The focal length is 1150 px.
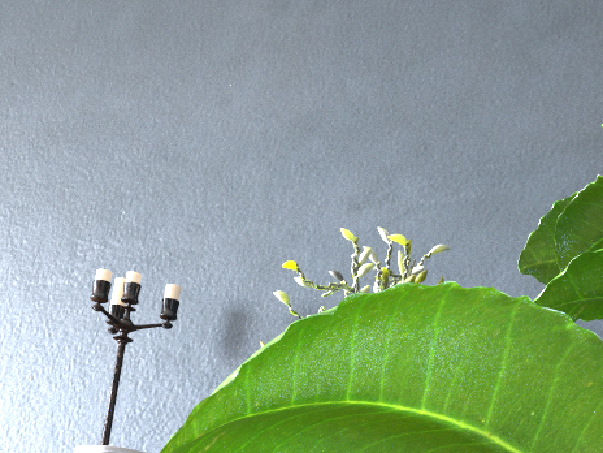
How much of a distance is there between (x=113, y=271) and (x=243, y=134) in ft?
1.14

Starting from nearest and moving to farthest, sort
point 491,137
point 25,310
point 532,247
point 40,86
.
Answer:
point 532,247 < point 491,137 < point 25,310 < point 40,86

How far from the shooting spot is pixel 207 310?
205 cm

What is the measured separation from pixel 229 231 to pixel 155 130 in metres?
0.30

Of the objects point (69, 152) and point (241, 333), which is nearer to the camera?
point (241, 333)

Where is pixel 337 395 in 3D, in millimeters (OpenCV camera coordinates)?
(15, 71, 489)

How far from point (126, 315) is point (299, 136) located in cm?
45

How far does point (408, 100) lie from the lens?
2.03m

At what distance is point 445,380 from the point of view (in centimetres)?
52

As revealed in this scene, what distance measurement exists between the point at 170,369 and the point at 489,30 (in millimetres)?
804

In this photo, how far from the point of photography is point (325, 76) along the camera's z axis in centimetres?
214

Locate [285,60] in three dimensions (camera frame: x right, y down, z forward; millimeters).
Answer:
(-27, -304, 2198)

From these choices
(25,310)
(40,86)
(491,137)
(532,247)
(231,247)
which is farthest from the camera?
(40,86)

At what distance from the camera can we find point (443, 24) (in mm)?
2066

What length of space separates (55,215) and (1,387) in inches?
13.6

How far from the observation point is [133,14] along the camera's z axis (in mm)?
2428

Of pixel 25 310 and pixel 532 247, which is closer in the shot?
pixel 532 247

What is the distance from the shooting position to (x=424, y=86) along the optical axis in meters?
2.03

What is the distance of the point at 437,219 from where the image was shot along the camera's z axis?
6.26 ft

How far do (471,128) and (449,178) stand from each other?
0.32ft

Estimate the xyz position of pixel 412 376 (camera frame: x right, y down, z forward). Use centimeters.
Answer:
(5, 7, 51)

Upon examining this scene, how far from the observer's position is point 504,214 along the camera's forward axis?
185 cm

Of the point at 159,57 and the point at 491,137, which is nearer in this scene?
the point at 491,137
